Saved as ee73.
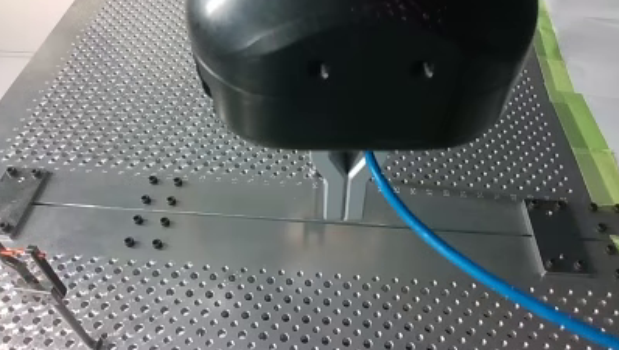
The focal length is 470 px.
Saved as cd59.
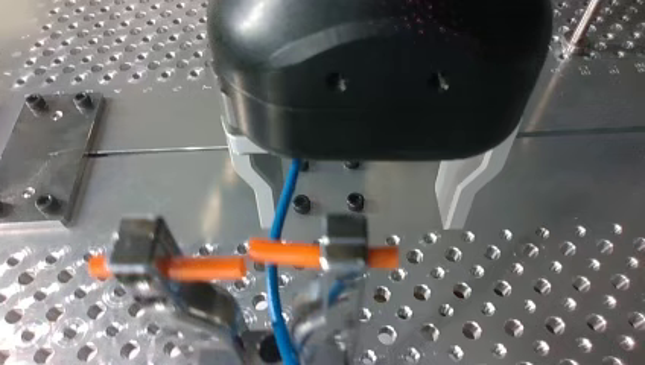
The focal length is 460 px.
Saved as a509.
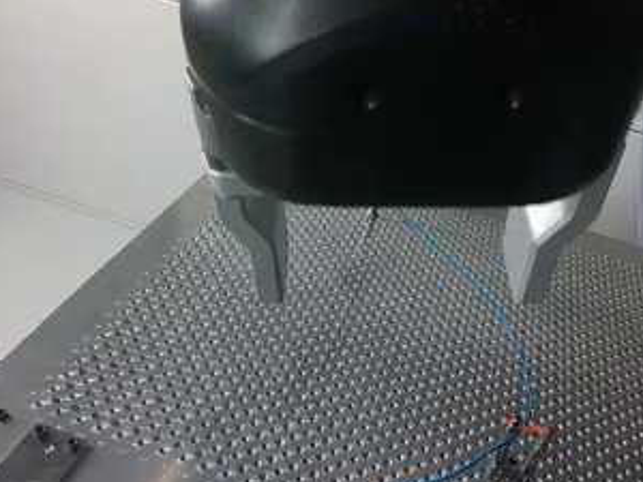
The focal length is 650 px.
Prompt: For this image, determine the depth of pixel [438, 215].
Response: Roughly 0.995 meters.

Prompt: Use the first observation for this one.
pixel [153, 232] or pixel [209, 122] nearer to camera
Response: Pixel [153, 232] is closer to the camera.

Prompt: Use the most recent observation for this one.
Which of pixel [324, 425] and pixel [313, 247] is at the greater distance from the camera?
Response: Pixel [313, 247] sits farther back.

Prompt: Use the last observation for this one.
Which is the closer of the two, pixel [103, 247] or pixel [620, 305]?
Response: Pixel [620, 305] is nearer.

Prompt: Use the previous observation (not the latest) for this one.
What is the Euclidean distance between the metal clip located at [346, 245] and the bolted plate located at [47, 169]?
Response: Close to 0.273 meters.

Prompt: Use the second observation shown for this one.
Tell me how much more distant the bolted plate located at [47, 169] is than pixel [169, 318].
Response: 0.201 meters behind.

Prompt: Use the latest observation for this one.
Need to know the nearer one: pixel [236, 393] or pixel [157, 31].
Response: It's pixel [236, 393].

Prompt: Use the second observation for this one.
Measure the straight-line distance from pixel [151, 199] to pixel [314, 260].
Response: roughly 0.225 meters

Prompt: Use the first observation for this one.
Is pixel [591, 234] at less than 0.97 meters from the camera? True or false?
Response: True.

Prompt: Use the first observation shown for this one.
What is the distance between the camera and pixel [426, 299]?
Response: Somewhere near 0.478 meters.

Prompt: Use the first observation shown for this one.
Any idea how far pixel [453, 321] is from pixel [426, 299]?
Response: That's roughly 0.032 meters.

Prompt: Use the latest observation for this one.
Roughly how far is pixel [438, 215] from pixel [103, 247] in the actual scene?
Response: Estimated: 1.219 meters.

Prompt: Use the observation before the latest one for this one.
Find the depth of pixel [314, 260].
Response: 0.062 meters, roughly.

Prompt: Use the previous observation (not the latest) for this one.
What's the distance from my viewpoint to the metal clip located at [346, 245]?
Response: 0.057 meters from the camera.

